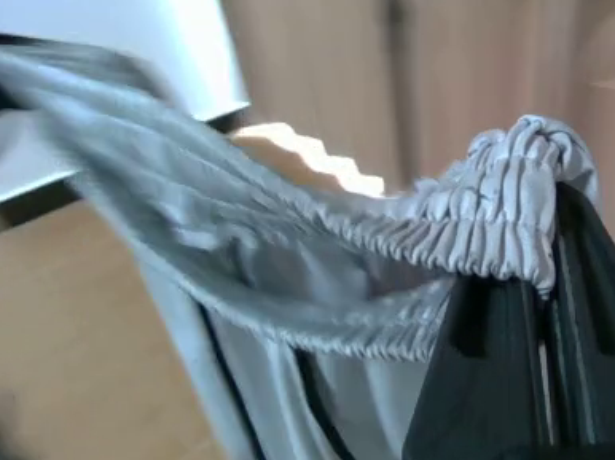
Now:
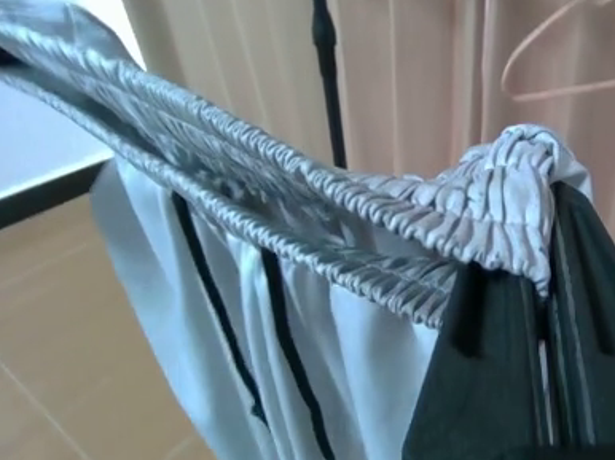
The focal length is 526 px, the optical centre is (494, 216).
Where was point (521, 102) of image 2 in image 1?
[598, 88]
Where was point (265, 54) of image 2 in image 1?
[336, 32]
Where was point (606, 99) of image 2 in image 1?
out of view
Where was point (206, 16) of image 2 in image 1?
out of view
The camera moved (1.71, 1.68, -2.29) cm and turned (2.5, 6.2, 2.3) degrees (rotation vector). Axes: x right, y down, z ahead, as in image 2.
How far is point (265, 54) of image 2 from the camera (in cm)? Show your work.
In image 1: (336, 32)
Lens distortion: small
Without the rotation = (336, 32) rotated by (-2.5, -6.2, -2.3) degrees = (267, 58)
Parallax in y = 58 − 54 = 4 px, too small to triangulate
Depth by eye ≈ 111.9 cm
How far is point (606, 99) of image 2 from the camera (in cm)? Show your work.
In image 1: out of view, so can't triangulate
Depth by eye ≈ 82.7 cm
